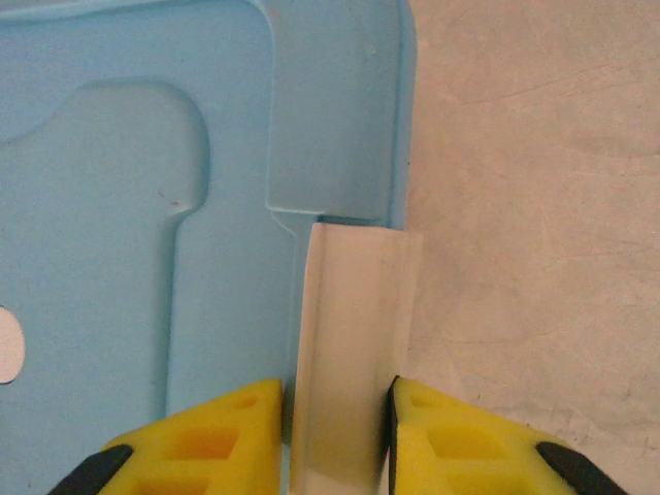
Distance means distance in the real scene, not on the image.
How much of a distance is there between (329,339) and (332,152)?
4.0 centimetres

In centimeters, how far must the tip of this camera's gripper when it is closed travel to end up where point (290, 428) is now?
1.1

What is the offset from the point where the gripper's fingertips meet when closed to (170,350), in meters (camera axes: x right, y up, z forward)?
(-0.045, 0.007, 0.020)

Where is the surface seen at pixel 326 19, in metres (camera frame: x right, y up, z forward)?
(0.000, 0.050, 0.088)

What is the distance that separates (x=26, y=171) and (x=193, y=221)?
2.71 inches

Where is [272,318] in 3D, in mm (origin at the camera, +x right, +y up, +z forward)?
(-13, -17, 100)

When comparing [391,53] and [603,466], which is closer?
[391,53]

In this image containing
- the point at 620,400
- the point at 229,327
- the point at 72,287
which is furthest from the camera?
the point at 620,400

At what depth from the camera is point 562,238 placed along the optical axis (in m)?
0.22

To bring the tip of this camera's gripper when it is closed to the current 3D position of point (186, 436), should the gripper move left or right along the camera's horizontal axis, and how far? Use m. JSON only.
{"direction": "left", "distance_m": 0.025}

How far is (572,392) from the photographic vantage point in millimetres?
224

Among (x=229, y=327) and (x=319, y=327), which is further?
(x=229, y=327)

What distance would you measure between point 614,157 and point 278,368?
0.711 ft

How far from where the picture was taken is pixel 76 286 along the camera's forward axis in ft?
0.41

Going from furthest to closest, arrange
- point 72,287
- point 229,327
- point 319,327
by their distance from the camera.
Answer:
1. point 72,287
2. point 229,327
3. point 319,327

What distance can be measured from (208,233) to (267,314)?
0.090ft

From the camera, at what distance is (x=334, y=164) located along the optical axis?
0.288 feet

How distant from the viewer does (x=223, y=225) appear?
0.11 metres

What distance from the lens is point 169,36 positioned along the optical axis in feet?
0.37

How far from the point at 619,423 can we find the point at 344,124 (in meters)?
0.23

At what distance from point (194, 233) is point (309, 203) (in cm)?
3.9

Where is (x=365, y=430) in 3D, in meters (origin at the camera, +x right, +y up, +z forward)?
(0.008, -0.037, 0.082)

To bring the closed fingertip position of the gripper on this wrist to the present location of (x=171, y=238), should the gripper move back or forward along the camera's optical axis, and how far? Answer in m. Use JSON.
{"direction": "forward", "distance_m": 0.020}

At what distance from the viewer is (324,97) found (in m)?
0.09

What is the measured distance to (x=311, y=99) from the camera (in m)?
0.09

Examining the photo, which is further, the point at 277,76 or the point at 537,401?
the point at 537,401

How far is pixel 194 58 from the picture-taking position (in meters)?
0.11
